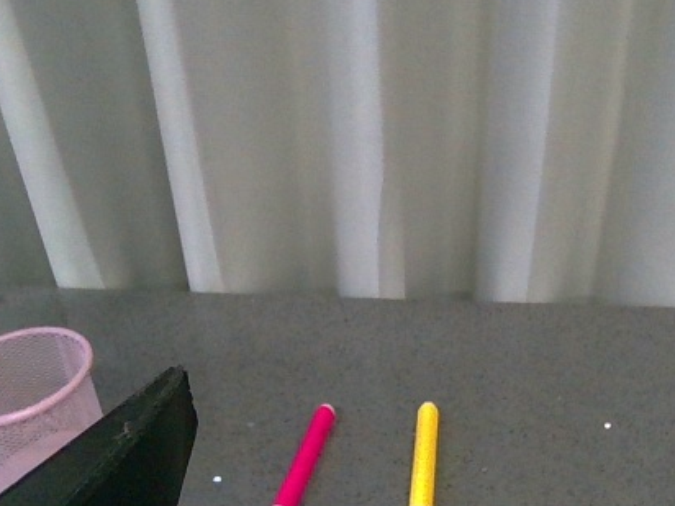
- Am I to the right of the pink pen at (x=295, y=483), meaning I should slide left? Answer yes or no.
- yes
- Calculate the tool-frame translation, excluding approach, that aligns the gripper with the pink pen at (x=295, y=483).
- left: 7.7 centimeters and down: 29.1 centimeters
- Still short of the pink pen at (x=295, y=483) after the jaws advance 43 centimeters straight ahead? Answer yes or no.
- no
